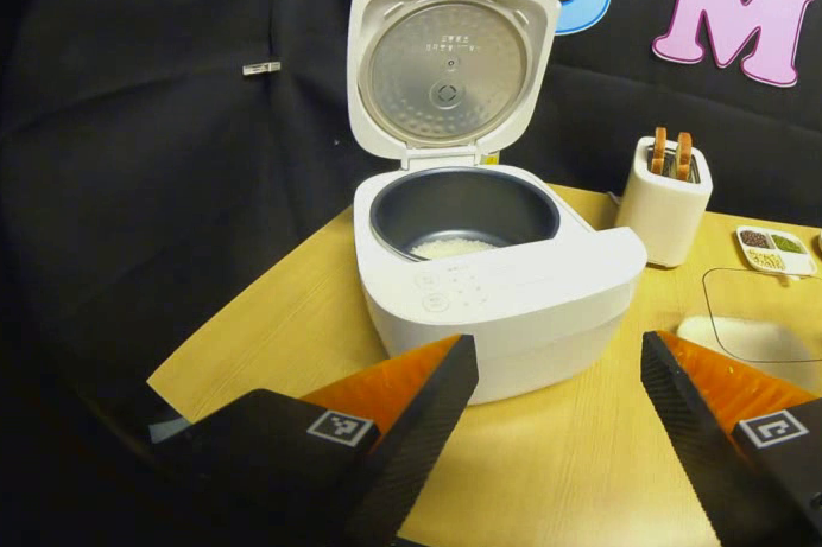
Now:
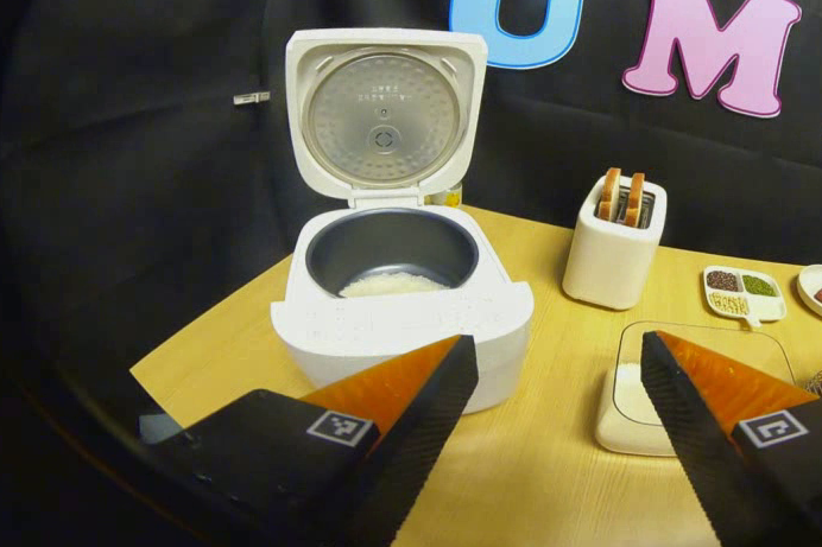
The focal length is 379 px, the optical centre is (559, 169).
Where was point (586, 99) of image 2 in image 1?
[615, 65]
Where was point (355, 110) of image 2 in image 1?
[421, 62]
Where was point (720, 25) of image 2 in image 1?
[744, 0]
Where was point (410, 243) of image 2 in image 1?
[472, 205]
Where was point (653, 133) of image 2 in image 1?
[680, 99]
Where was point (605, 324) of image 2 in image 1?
[657, 282]
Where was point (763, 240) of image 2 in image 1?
[780, 203]
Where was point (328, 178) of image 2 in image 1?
[382, 136]
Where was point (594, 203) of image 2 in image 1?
[645, 160]
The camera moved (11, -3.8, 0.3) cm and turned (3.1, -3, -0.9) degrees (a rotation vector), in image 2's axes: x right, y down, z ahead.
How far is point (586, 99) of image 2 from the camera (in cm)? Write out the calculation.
In image 1: (615, 65)
Lens distortion: too large to triangulate
Depth: about 76.3 cm
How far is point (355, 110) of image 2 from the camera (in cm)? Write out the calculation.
In image 1: (421, 62)
Lens distortion: too large to triangulate
Depth: about 40.0 cm
